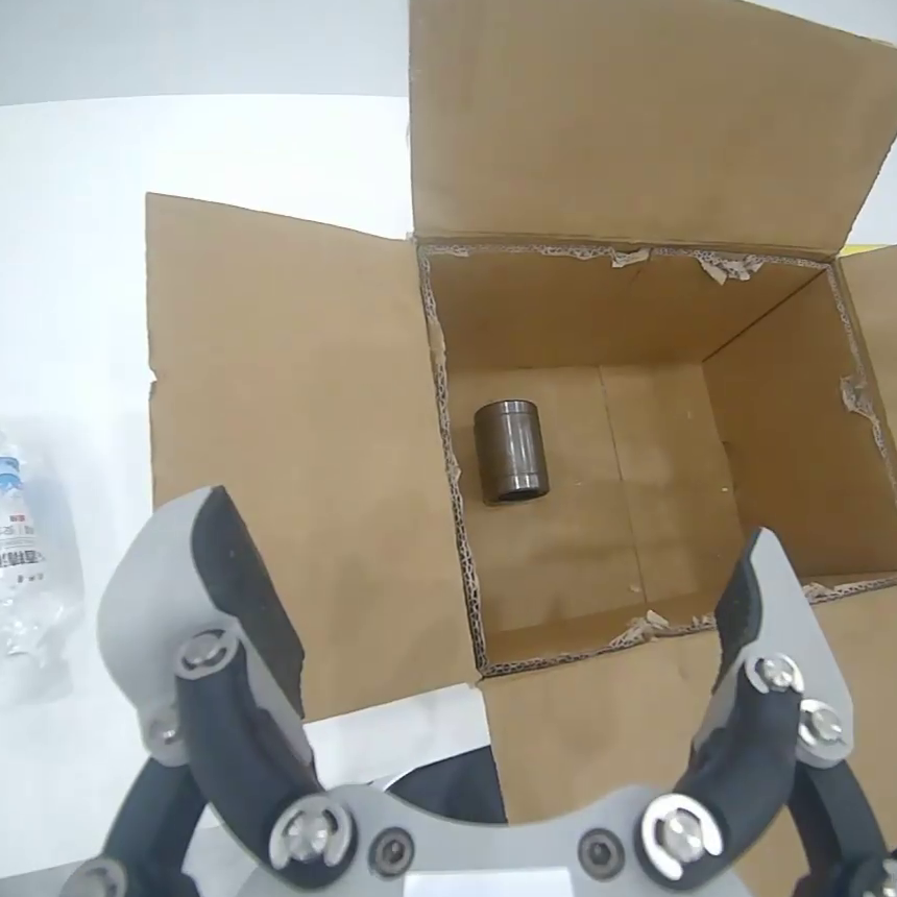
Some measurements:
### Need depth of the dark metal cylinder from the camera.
Roughly 371 mm.

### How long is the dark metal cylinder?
It measures roughly 76 mm.

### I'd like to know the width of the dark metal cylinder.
My estimate is 49 mm.

